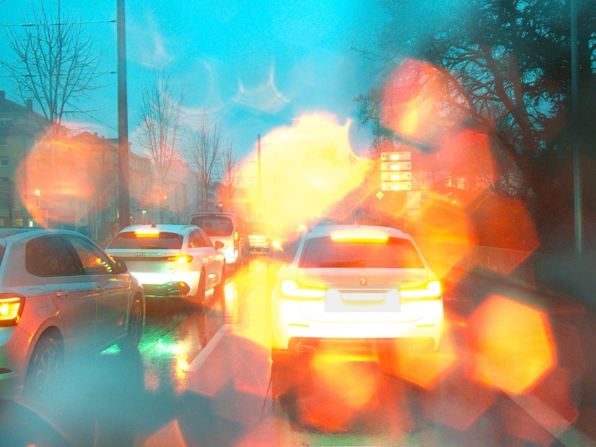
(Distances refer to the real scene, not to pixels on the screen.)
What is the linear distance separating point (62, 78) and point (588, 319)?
39.7 ft

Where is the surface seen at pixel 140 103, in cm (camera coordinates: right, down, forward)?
(-612, -443, 2411)

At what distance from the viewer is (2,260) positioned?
15.3 feet

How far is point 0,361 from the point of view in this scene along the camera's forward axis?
4.39 metres

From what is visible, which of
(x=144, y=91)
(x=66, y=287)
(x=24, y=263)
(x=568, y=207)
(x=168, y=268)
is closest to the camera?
(x=24, y=263)

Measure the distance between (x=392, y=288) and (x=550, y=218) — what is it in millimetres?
12151

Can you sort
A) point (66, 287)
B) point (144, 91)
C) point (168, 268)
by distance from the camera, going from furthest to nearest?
point (144, 91), point (168, 268), point (66, 287)

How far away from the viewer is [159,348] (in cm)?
1036

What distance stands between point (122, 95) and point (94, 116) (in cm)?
490

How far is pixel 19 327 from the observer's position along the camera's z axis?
14.9ft

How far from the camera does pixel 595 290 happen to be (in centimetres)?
1003

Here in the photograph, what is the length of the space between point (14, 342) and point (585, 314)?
8.94m

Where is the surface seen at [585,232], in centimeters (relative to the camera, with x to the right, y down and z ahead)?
(578, 18, 1203)

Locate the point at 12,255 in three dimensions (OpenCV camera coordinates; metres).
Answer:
(-2.15, 0.23, 4.73)

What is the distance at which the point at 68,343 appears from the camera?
16.7 ft

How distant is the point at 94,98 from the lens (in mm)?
14512

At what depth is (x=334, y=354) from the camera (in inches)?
227

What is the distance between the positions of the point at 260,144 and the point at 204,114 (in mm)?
27193

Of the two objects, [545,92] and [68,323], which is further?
[545,92]

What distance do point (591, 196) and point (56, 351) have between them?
12.8 m

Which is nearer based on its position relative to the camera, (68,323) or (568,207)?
(68,323)

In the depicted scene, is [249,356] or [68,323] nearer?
[68,323]

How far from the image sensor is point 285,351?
579 centimetres
